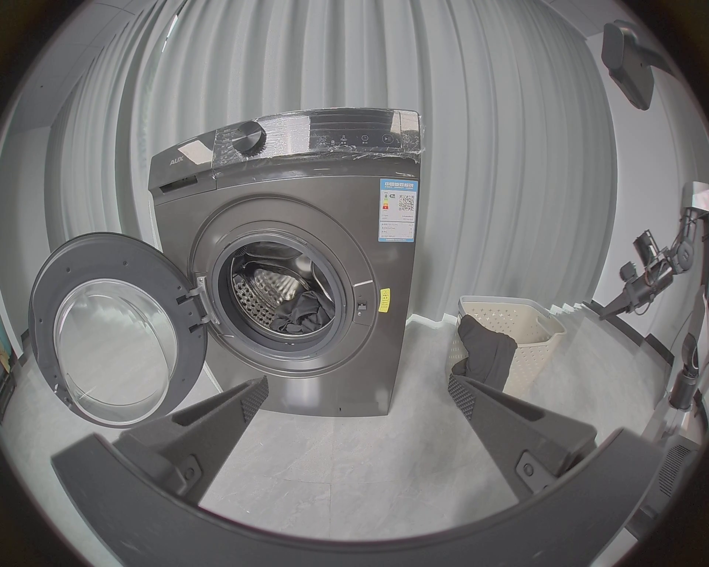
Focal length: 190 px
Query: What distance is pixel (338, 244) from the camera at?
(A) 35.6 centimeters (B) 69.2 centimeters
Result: A
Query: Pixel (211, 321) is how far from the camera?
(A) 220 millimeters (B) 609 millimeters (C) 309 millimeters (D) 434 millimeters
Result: D
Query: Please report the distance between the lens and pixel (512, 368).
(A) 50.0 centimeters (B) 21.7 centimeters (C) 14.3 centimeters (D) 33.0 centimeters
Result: A
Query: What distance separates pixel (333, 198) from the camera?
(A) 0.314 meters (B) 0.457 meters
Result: A
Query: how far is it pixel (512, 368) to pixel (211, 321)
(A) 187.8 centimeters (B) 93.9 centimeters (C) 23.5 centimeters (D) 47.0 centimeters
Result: B
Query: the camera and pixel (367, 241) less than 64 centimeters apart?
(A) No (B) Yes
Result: B
